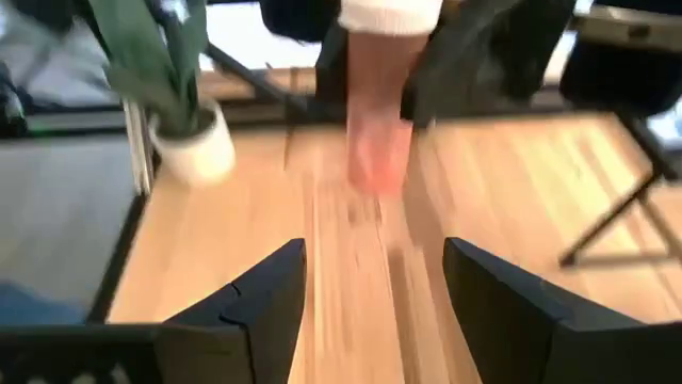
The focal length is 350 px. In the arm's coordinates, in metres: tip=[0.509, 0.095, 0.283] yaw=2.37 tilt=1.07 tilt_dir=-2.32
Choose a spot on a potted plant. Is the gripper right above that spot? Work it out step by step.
Potted plant: pixel (150, 32)
Spot straight below the gripper: below the image
Offset right in the image ≈ -0.228 m
Offset up in the image ≈ 0.313 m
Image right, in the arm's axes = (cos(yaw), sin(yaw)) = (cos(2.37), sin(2.37)) = (-0.717, 0.697)
Image up, in the arm's axes = (-sin(yaw), cos(yaw)) = (-0.697, -0.717)
Move = offset right × image right + offset up × image up = -0.228 × (-0.717, 0.697) + 0.313 × (-0.697, -0.717) = (-0.055, -0.383) m
Target = tip + move = (0.509, 0.095) + (-0.055, -0.383) = (0.454, -0.288) m
Length of the move = √((-0.055)² + (-0.383)²) = 0.387 m
Lined up (within 0.02 m)? 0.387 ≥ 0.02, so no
